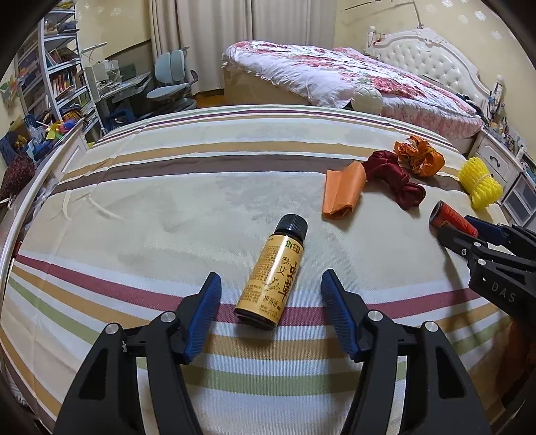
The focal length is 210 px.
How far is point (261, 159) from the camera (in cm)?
19.9
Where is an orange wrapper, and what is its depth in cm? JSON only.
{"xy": [425, 162], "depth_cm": 17.8}
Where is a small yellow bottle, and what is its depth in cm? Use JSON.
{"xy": [261, 304], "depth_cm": 9.3}
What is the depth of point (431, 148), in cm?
17.1
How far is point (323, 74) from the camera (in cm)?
53.2
